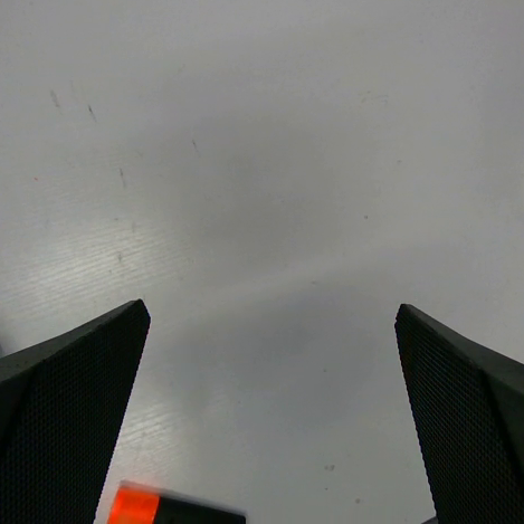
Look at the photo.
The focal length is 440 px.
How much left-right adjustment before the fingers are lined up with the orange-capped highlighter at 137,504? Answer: Left: 10.6 centimetres.
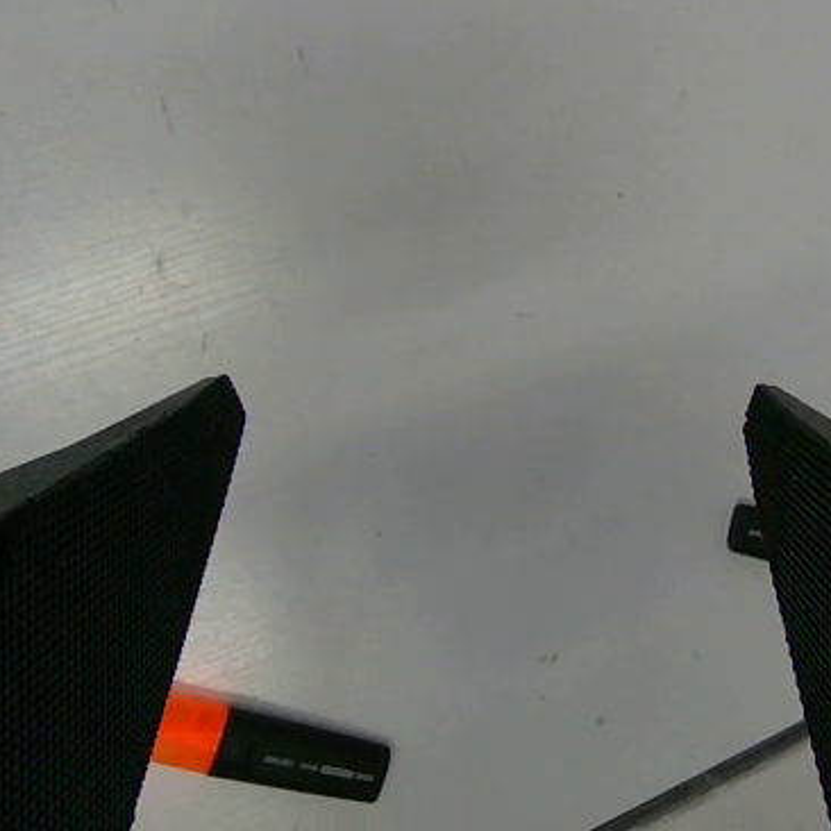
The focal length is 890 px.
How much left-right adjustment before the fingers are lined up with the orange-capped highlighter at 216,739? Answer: Left: 11.9 centimetres.
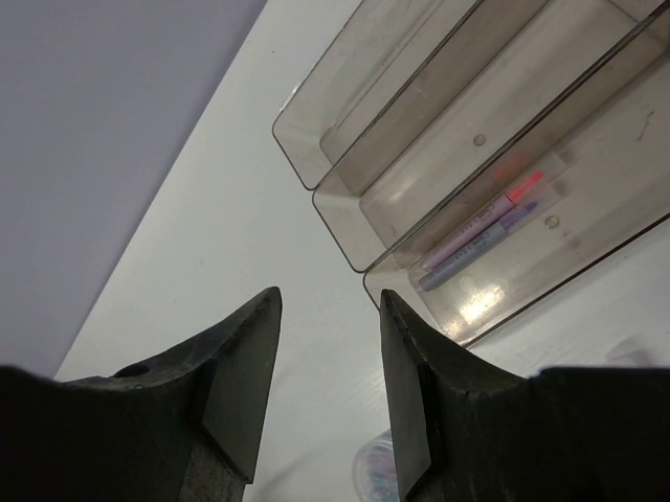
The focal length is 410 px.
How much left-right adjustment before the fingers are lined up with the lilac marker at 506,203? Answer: Right: 11.4 centimetres.
